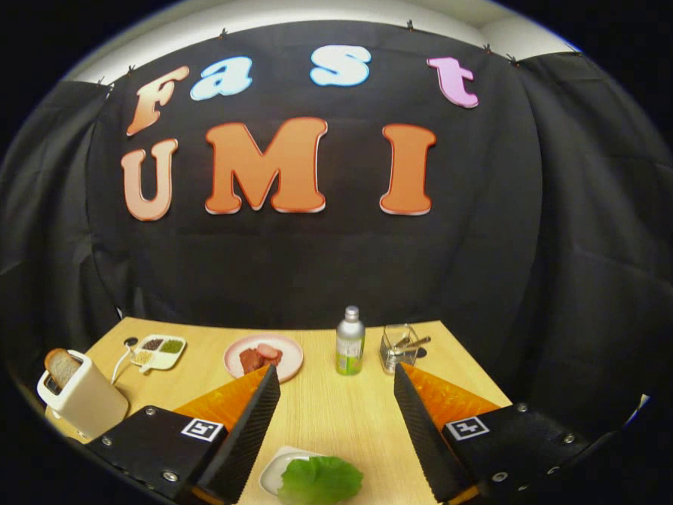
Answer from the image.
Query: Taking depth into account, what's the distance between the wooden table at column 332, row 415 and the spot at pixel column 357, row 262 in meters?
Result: 0.497 m
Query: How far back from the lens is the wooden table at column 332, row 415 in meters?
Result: 0.387 m
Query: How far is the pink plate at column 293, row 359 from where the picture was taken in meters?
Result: 0.576 m
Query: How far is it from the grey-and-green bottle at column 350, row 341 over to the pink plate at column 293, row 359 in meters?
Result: 0.193 m
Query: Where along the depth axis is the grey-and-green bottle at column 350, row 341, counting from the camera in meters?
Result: 0.488 m
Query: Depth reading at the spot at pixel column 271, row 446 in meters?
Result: 0.294 m
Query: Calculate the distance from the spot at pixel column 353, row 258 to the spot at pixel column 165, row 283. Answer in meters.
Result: 0.738 m
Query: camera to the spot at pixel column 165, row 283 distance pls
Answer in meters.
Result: 0.801 m
